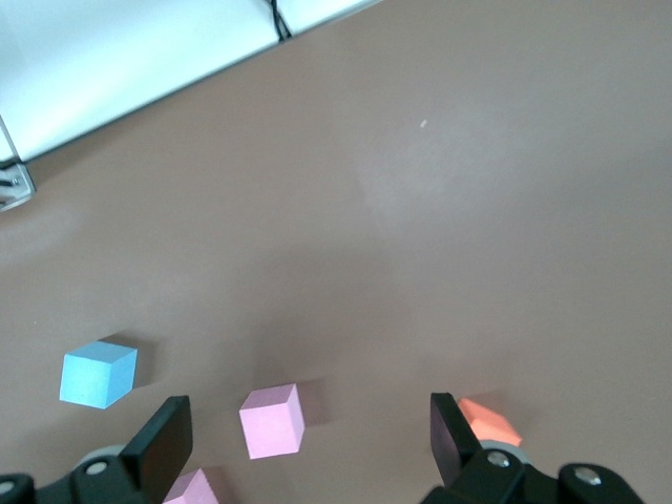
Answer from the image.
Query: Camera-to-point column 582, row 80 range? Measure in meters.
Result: Approx. 0.488 meters.
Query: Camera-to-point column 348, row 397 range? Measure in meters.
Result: Approx. 0.538 meters.
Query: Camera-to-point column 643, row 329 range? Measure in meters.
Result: Approx. 0.506 meters.
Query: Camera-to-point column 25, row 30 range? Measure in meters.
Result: Approx. 0.526 meters.
